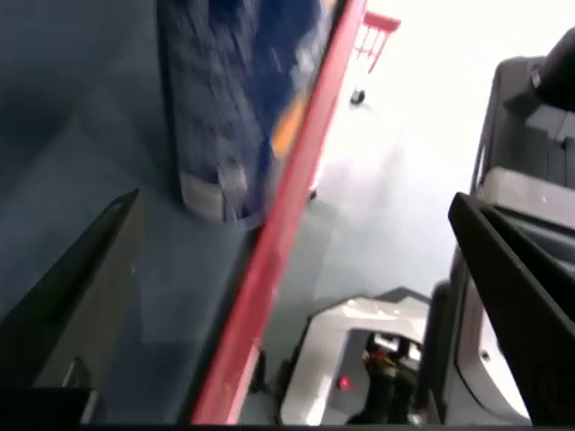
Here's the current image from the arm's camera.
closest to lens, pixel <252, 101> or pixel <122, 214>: Pixel <122, 214>
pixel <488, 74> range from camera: 1847 millimetres
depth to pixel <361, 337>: 992 millimetres
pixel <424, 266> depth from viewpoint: 1363 millimetres
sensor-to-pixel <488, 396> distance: 350 millimetres
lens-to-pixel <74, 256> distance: 91 millimetres
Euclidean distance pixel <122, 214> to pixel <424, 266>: 1367 millimetres
